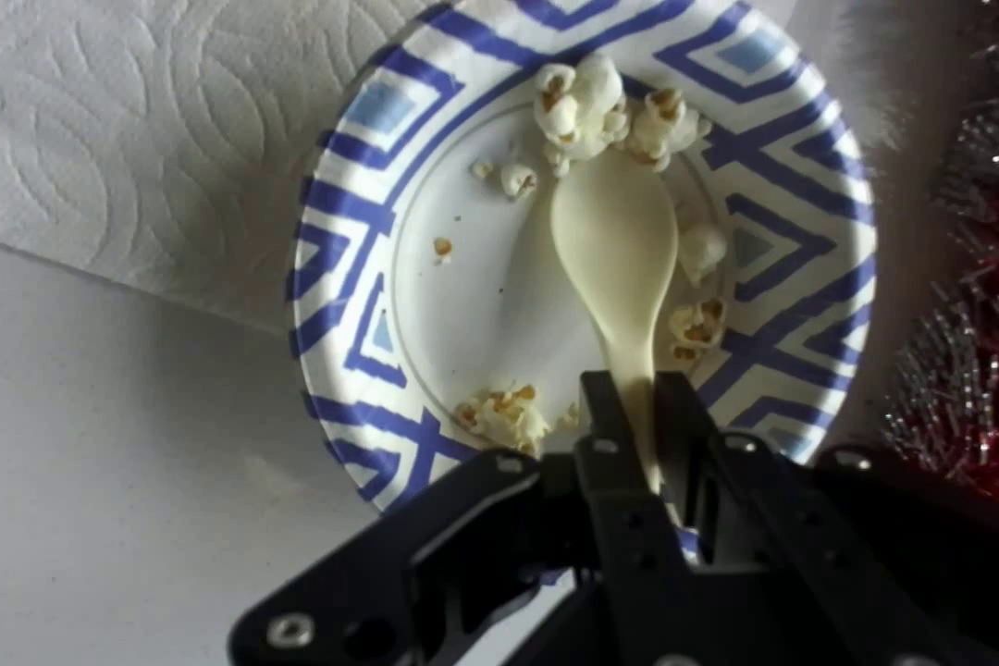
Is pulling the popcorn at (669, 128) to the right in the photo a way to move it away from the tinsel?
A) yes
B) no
B
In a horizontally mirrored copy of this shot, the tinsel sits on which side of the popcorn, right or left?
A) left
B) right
A
